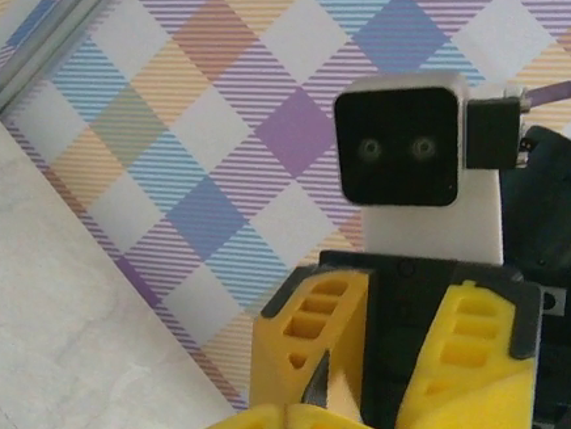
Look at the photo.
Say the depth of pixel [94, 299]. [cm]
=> 59.0
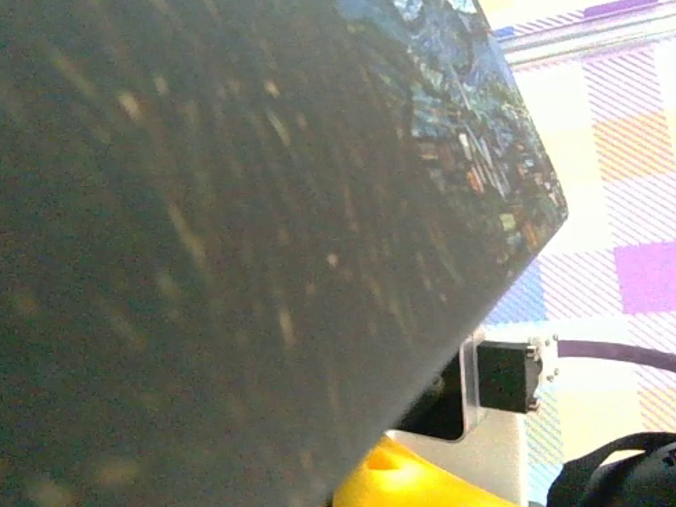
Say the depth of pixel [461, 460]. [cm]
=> 19.9
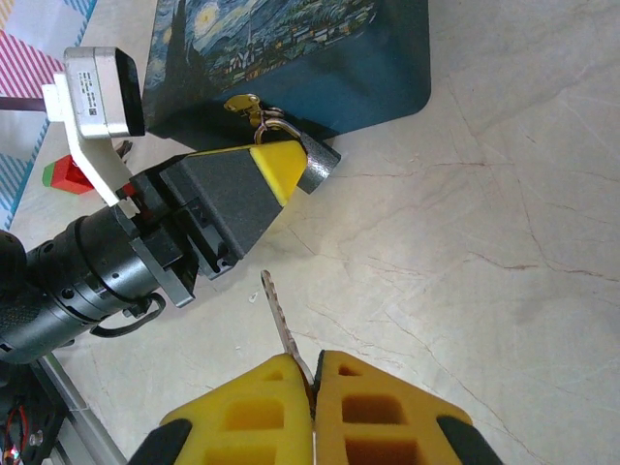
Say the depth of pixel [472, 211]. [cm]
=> 18.6
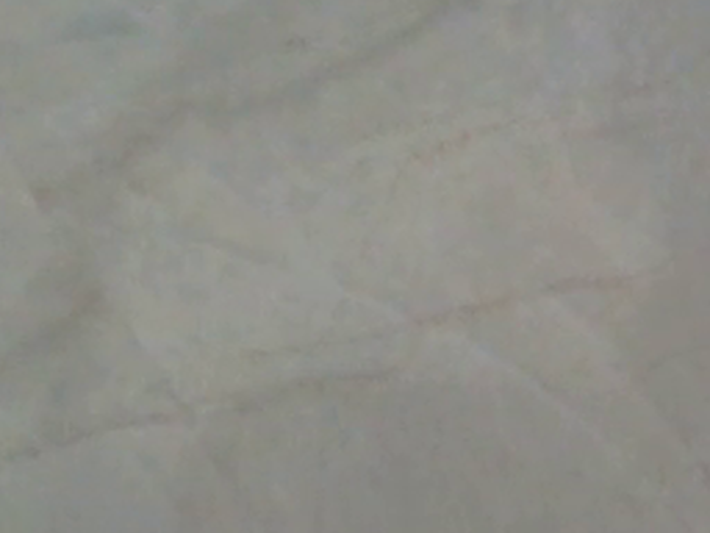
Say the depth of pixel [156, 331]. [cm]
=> 17.0
